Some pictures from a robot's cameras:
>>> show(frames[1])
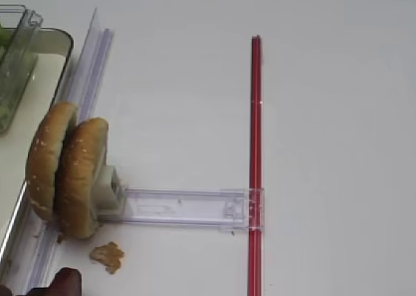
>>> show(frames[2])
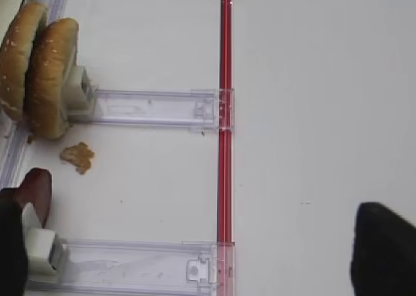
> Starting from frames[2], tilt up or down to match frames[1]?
up
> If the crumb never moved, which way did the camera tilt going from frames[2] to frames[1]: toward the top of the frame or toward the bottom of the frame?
toward the top of the frame
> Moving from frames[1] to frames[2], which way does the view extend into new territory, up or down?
down
